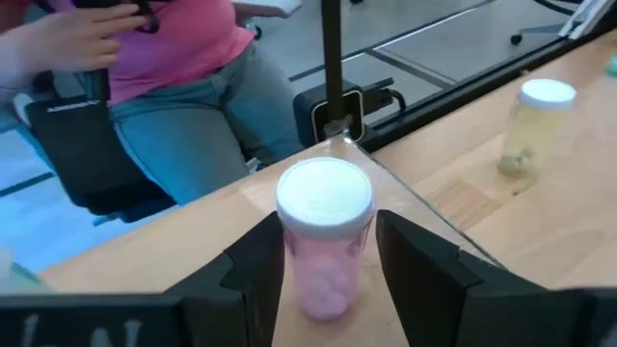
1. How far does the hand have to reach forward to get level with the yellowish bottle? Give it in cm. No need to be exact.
9 cm
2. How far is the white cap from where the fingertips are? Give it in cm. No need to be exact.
2 cm
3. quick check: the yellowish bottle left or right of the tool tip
Right
